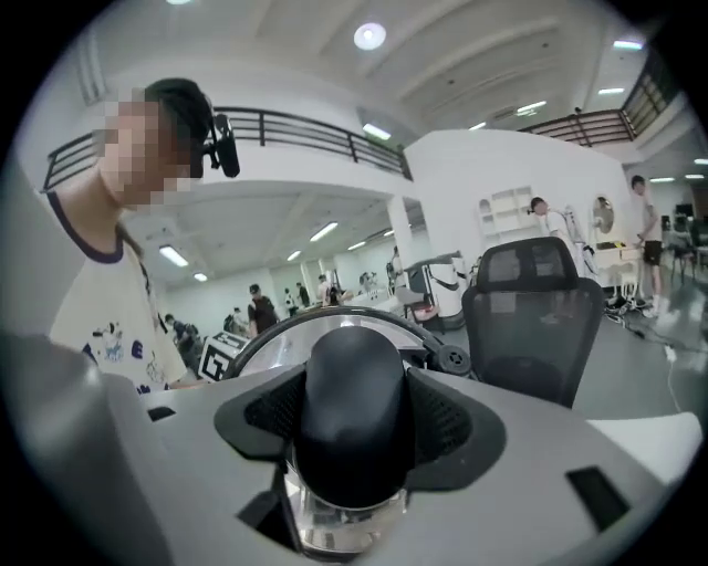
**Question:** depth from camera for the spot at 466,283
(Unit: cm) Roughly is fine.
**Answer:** ~296 cm.

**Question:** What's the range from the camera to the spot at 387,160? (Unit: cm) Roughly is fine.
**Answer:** ~336 cm.

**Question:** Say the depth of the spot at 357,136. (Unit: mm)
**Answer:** ~2732 mm.

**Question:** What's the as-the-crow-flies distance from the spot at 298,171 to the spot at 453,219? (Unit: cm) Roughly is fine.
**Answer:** ~304 cm.

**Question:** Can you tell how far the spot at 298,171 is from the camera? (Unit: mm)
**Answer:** ~1788 mm.

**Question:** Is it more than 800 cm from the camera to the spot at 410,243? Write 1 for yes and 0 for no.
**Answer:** 0

